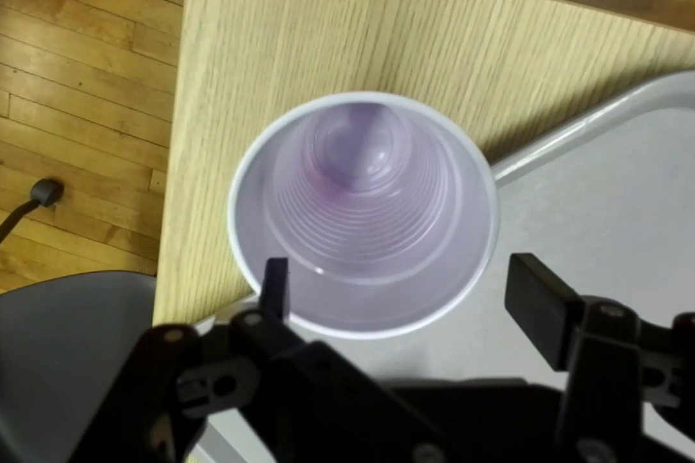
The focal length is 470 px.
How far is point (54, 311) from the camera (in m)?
0.702
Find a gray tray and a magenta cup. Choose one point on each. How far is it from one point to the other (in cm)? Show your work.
Gray tray: at (609, 187), depth ~ 26.2 cm
Magenta cup: at (363, 198), depth ~ 26.3 cm
Gap across the image ~ 13.7 cm
Depth gap = 26.3 - 26.2 = 0.1 cm
Straight-line distance = sqrt(gap across the image**2 + depth gap**2) = sqrt(13.7**2 + 0.1**2) = 13.7 cm
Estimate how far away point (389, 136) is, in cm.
25.9
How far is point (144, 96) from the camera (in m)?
1.004
